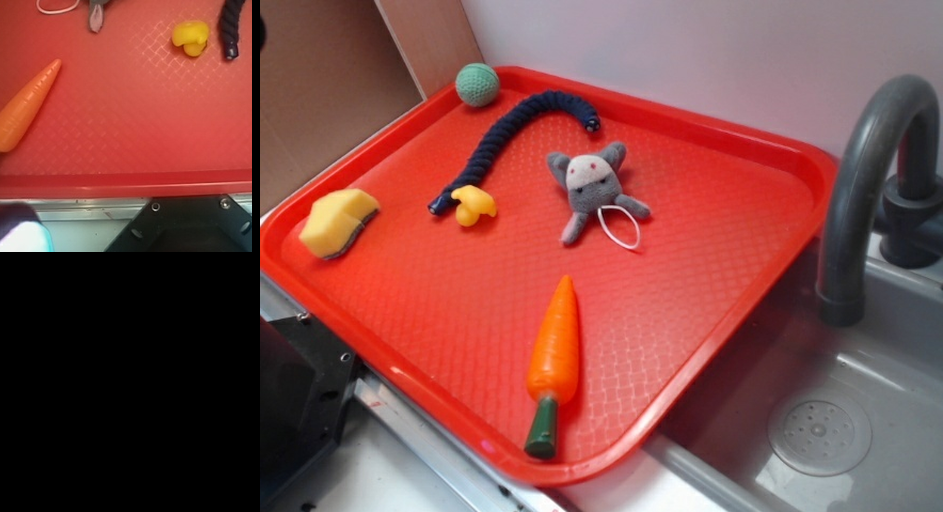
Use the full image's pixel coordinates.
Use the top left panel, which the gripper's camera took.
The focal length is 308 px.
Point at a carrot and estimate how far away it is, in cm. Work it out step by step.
Location: (23, 115)
Opposite edges: (2, 110), (27, 129)
Span in pixels = sqrt((27 - 2)**2 + (129 - 110)**2) = 31 px
Actual span ~ 2.7 cm
Distance = focal length * actual span / span in pixels = 308 * 2.7 / 31 = 26.8 cm
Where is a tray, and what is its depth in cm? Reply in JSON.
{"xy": [164, 151], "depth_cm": 28.1}
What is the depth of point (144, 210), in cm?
25.1
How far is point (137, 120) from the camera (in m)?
0.282
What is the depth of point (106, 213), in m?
0.273
